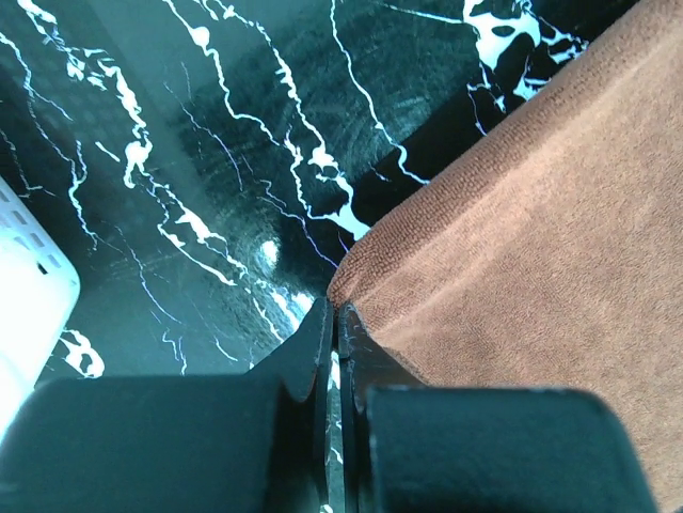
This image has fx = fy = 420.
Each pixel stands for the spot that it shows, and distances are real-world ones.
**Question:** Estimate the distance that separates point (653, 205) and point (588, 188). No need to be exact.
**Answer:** About 35 mm.

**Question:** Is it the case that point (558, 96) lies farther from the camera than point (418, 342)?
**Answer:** Nope.

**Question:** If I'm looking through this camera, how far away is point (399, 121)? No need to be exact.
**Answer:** About 183 mm.

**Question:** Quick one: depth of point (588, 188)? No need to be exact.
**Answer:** About 182 mm.

